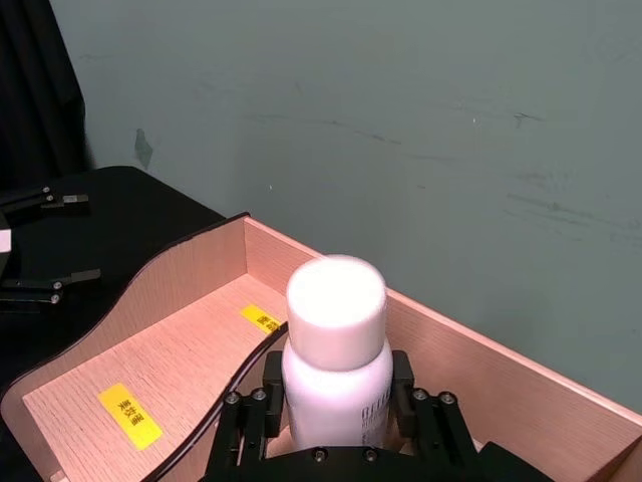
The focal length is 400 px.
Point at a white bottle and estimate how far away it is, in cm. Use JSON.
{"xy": [337, 355], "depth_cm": 12.3}
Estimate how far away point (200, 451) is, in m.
0.194
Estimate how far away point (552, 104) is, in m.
0.269
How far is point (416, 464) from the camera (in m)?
0.103
